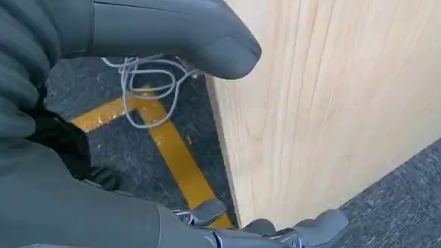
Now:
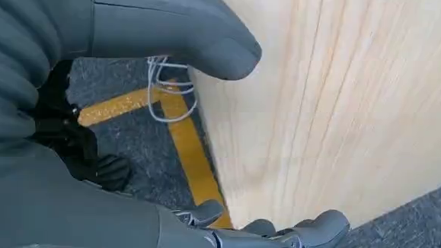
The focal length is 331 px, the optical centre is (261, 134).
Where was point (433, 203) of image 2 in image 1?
[414, 168]
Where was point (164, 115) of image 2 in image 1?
[143, 121]
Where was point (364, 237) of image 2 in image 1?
[356, 209]
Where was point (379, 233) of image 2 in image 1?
[369, 204]
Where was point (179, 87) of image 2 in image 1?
[155, 92]
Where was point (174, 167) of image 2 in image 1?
[161, 171]
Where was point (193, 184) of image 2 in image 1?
[183, 185]
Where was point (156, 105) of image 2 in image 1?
[134, 112]
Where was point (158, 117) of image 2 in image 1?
[138, 124]
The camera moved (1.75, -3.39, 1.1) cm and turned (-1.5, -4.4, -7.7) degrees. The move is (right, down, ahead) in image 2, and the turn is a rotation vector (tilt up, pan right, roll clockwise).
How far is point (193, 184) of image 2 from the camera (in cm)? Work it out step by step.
In image 1: (183, 185)
Lens distortion: small
Without the rotation = (183, 185) rotated by (1.5, 4.4, 7.7) degrees = (204, 166)
Disparity in y = 166 - 184 = -18 px
Pixels from centre = 166 - 134 = 32 px
Depth = (focal length * move down - pixels from centre * move ahead) / disparity = (331 * (-3.39) - 32 * 1.1) / (-18) = (-1122.09 - 35.2) / (-18) = -1157.29 / (-18) = 64.3 cm
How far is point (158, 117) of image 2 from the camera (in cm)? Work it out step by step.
In image 1: (138, 124)
Lens distortion: small
Without the rotation = (138, 124) rotated by (1.5, 4.4, 7.7) degrees = (169, 101)
Disparity in y = 101 - 117 = -16 px
Pixels from centre = 101 - 134 = -33 px
Depth = (focal length * move down - pixels from centre * move ahead) / disparity = (331 * (-3.39) - (-33) * 1.1) / (-16) = (-1122.09 - (-36.3)) / (-16) = -1085.79 / (-16) = 67.9 cm
